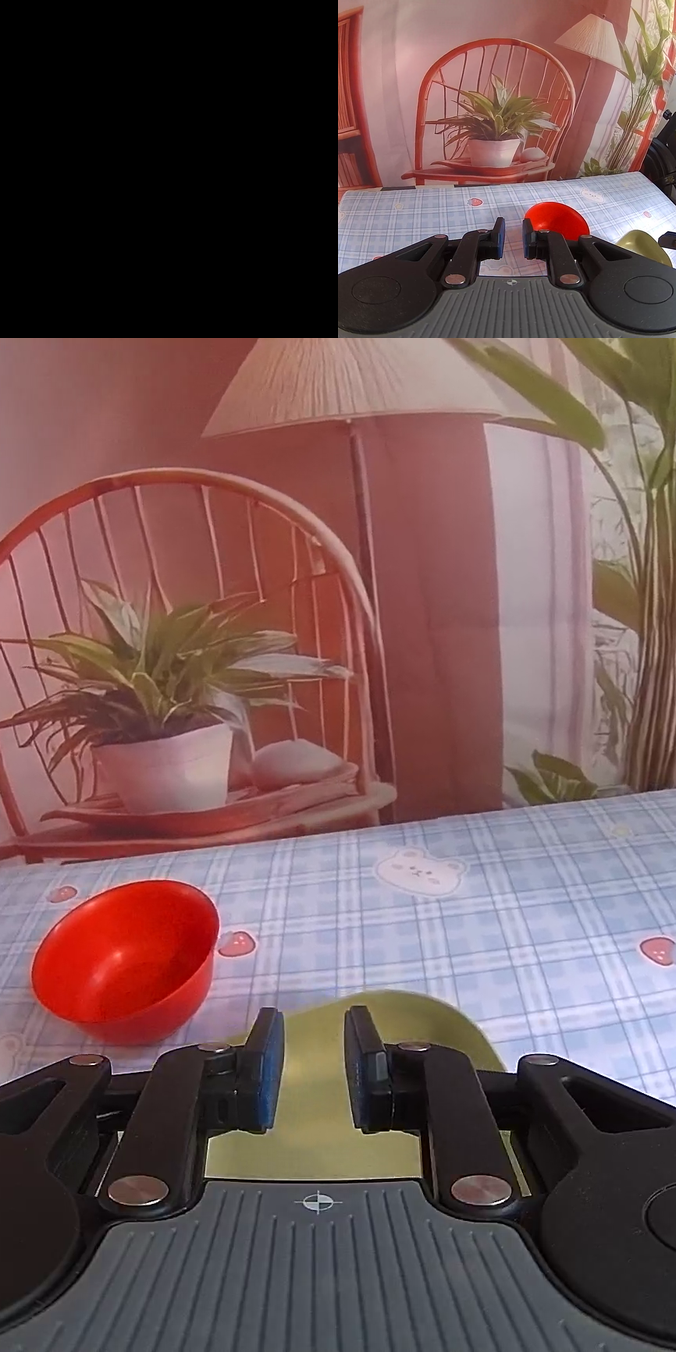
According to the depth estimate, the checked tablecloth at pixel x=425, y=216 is 35.3 centimetres from the camera.
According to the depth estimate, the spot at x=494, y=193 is 44.2 centimetres from the camera.
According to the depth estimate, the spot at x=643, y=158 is 77.0 centimetres from the camera.
